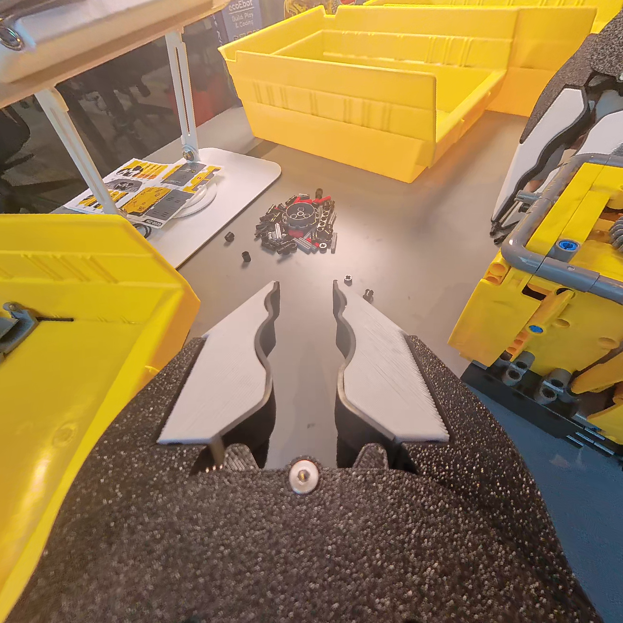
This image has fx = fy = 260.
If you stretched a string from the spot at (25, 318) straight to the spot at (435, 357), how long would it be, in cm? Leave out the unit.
33
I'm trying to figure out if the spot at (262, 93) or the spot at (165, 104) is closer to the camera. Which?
spot at (262, 93)
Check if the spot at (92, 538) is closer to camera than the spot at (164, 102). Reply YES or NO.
YES
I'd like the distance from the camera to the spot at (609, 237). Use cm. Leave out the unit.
11
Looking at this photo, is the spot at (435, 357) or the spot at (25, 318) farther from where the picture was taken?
spot at (25, 318)
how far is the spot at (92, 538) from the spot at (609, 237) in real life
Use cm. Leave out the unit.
19
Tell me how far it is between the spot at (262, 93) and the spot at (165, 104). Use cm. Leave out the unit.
241
